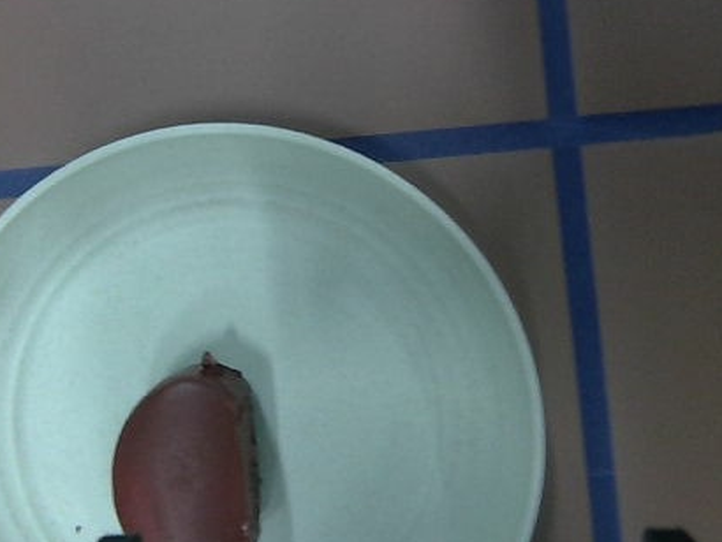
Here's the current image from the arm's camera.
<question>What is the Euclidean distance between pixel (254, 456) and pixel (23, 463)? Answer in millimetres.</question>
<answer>82 mm.</answer>
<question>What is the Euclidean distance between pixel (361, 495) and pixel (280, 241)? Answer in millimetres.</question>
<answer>90 mm.</answer>
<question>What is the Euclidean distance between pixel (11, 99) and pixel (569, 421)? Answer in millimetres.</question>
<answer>222 mm.</answer>
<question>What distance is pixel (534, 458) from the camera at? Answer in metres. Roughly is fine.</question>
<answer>0.26 m.</answer>
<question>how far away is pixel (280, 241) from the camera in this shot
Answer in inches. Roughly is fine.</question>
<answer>11 in.</answer>
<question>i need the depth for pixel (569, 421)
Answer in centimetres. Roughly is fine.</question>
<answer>28 cm.</answer>
